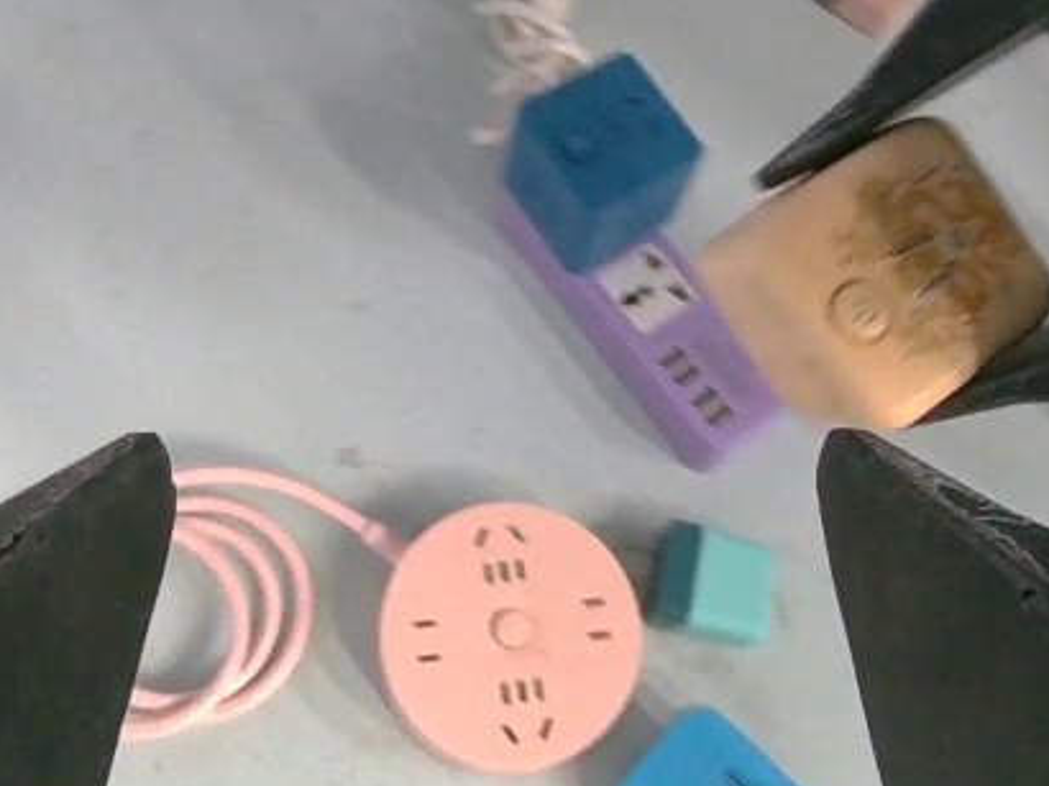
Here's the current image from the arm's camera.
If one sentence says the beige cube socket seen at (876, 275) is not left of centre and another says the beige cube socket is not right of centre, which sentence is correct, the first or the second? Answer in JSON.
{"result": "the first"}
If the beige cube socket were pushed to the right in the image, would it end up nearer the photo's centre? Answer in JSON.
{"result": "no"}
